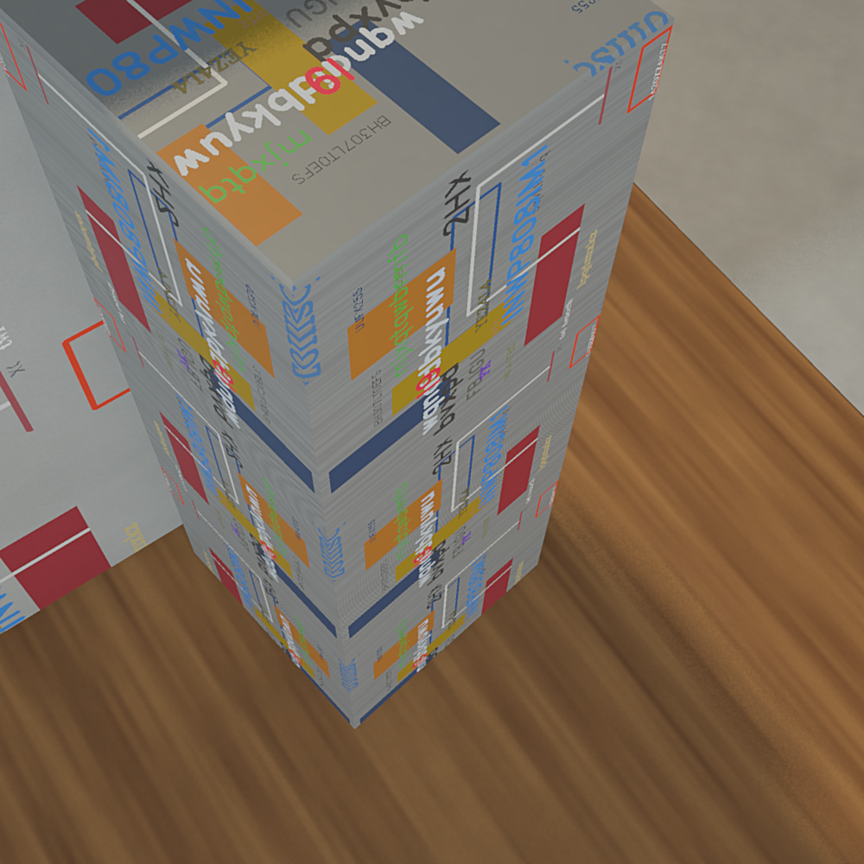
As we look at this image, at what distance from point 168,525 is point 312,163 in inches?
8.41

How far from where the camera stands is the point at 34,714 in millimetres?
327

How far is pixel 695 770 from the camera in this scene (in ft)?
1.061

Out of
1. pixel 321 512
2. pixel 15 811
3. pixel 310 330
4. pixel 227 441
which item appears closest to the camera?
pixel 310 330

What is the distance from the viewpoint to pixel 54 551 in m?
0.322

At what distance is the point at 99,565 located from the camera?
1.125 ft

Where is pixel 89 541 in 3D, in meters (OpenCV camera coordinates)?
(-0.095, 0.030, 0.329)

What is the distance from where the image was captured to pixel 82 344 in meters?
0.263

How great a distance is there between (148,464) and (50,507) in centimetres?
2.8

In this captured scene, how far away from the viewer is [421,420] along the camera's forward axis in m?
0.207

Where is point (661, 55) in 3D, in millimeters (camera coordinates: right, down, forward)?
(34, -56, 177)

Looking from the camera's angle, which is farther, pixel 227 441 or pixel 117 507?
pixel 117 507

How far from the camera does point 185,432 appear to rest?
25.1 cm

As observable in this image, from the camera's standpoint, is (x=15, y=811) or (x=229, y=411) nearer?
(x=229, y=411)

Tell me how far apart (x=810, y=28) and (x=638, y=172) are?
0.335 metres

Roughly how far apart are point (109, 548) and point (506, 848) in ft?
0.454

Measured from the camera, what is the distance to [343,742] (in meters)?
0.325

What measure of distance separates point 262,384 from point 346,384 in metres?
0.015

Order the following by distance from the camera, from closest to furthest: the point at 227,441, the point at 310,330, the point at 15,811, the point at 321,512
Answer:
the point at 310,330
the point at 321,512
the point at 227,441
the point at 15,811

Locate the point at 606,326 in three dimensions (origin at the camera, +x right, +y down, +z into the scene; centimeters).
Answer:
(5.8, -3.5, 39.4)

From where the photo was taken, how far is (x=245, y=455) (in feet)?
0.727

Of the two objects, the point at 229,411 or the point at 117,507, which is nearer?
the point at 229,411

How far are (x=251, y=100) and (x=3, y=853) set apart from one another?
0.232 metres
